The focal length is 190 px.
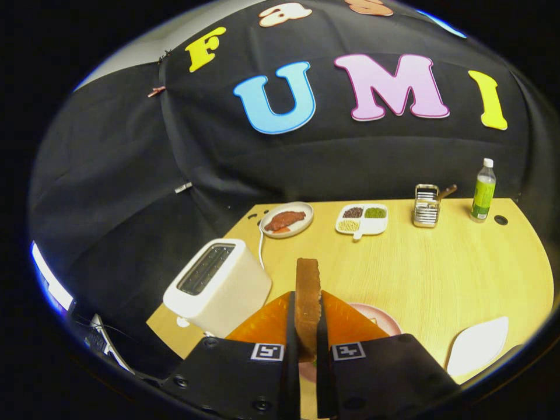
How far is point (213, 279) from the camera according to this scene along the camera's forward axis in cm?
27.1

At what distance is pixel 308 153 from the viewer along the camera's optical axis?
0.674 meters

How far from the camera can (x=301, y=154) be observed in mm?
689

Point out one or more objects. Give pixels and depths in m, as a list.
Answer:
- desk (443,262): 0.289 m

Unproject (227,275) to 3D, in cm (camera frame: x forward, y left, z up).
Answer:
(28.6, 8.9, -11.8)

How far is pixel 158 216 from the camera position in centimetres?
80.0

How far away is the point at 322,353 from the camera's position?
0.060 m

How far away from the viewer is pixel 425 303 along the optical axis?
0.232 metres

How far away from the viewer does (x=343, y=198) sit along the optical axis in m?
0.724

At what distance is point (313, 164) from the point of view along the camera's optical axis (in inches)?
27.25

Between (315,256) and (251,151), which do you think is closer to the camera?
(315,256)

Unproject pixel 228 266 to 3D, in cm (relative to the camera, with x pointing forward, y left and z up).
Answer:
(29.5, 8.8, -10.4)

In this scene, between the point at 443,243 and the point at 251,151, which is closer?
the point at 443,243

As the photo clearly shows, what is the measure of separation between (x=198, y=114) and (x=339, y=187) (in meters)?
0.775

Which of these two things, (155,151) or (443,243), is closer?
(443,243)

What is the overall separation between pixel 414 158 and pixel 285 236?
1.735 feet

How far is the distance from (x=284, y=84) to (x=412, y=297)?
79.9 centimetres

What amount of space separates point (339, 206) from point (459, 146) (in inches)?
20.76
